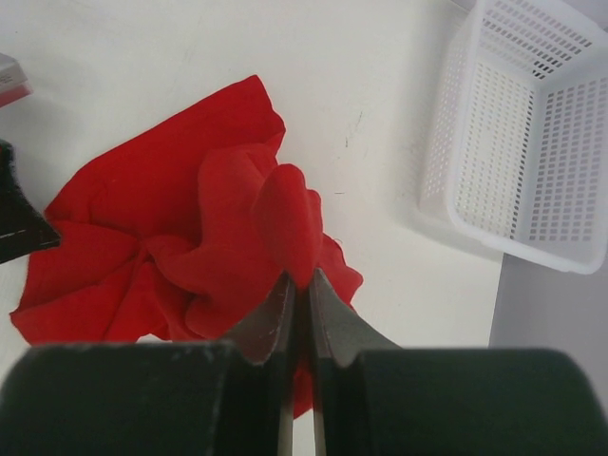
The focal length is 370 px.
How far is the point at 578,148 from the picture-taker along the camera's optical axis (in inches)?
21.18

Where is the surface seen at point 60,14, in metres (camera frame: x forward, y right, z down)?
(0.387, -0.258, -0.230)

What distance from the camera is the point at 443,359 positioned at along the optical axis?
33 millimetres

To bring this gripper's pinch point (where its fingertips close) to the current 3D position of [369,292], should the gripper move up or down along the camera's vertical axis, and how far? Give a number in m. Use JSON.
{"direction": "down", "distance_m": 0.059}

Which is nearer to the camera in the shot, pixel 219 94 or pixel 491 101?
pixel 219 94

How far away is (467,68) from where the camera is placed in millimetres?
432

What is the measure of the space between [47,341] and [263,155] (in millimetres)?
276

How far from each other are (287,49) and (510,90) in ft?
1.217

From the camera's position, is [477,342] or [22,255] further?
[477,342]

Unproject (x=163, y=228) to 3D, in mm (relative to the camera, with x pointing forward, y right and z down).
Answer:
(399, -152, -5)

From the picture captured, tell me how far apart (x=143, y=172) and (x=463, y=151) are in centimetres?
43.6

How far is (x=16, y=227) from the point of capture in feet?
1.022

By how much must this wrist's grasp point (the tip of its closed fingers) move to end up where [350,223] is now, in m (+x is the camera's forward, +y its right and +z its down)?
(0.328, 0.059, -0.029)

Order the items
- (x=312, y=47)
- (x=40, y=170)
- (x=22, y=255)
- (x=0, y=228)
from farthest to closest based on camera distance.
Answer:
1. (x=312, y=47)
2. (x=40, y=170)
3. (x=22, y=255)
4. (x=0, y=228)

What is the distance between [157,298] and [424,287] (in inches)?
13.45

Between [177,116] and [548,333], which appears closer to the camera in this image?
[177,116]

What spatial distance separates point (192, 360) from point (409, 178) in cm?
51.4

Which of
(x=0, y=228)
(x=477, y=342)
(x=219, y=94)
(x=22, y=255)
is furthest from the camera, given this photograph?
(x=477, y=342)

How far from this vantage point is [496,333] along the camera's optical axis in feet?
1.841

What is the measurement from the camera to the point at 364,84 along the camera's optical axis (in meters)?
0.503

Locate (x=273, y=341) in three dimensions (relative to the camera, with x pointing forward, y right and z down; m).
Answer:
(0.078, -0.007, 0.023)

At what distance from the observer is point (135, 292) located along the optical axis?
362 mm

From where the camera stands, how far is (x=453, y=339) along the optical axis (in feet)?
1.697

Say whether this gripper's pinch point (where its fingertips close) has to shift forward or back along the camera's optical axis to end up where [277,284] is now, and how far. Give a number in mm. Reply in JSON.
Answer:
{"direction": "back", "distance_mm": 26}

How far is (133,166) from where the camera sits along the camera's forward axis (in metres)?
0.394

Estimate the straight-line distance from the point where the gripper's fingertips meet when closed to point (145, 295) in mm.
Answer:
267

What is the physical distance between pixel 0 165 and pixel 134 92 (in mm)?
175
